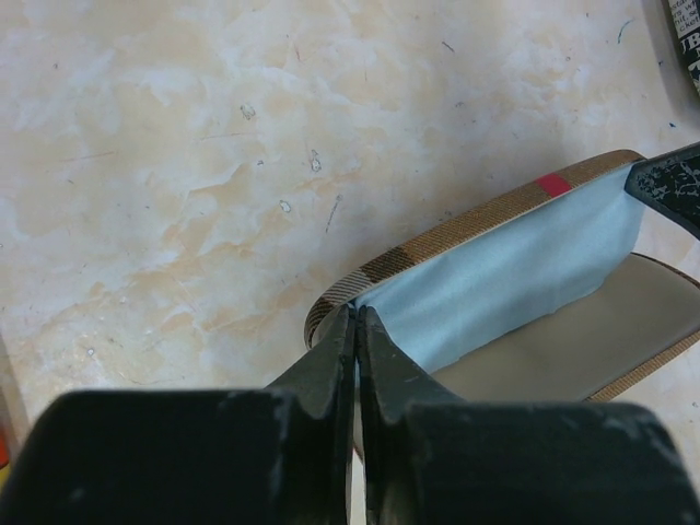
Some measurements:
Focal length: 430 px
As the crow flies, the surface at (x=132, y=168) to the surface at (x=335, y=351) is 13.9 centimetres.
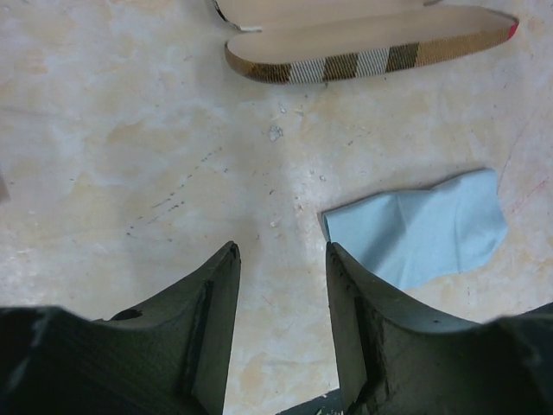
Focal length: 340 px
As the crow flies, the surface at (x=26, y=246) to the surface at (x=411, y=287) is 22.1 centimetres.
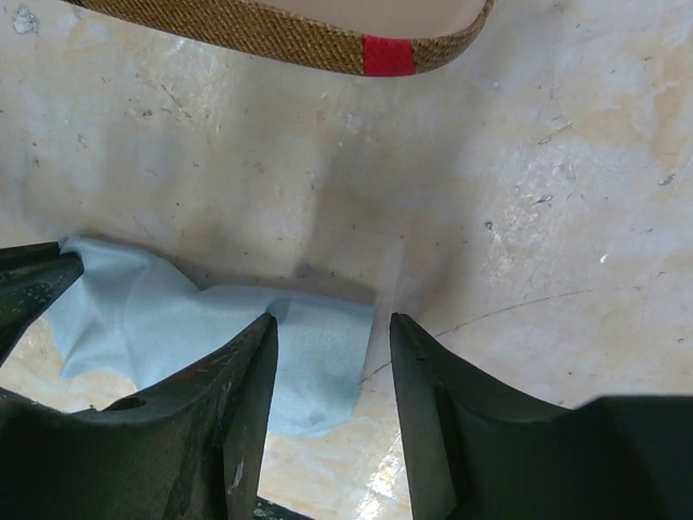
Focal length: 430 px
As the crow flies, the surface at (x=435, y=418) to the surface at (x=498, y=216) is 7.3 centimetres.
